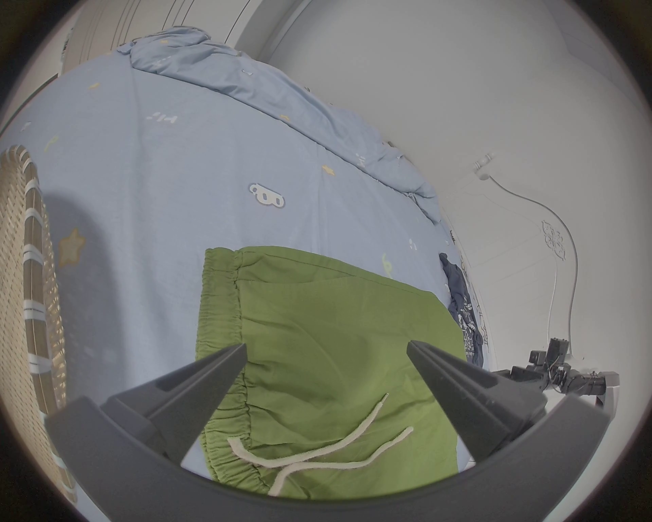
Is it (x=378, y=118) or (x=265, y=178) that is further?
(x=378, y=118)

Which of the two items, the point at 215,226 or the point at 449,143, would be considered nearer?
the point at 215,226

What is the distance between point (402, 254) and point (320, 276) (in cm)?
26.4

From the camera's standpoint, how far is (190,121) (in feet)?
0.61

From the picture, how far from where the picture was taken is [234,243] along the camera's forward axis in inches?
6.60

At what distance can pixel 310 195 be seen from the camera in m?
0.28

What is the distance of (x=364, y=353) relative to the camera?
153 millimetres

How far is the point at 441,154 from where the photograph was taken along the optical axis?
1.22 m

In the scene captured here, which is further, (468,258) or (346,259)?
(468,258)

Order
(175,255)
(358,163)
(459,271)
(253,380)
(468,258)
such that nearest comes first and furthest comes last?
(253,380)
(175,255)
(358,163)
(459,271)
(468,258)

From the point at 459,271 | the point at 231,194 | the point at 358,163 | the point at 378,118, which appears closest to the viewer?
the point at 231,194

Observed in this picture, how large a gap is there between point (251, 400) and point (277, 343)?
1.77 inches

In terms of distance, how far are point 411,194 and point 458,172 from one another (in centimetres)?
80.5

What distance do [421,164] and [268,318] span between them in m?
1.90

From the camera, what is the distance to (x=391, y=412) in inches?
7.00

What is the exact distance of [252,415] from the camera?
0.09 meters

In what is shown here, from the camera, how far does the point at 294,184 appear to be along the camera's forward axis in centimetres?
26.6

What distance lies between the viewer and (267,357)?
10.7 centimetres

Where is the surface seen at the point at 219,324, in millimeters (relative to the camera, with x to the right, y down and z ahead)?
(-72, 43, 103)

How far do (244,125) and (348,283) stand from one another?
0.34 meters

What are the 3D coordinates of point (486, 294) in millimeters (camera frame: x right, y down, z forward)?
(864, 179, 740)

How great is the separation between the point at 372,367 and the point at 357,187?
14.92 inches

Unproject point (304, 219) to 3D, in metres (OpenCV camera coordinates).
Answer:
(-0.032, -0.060, 0.245)
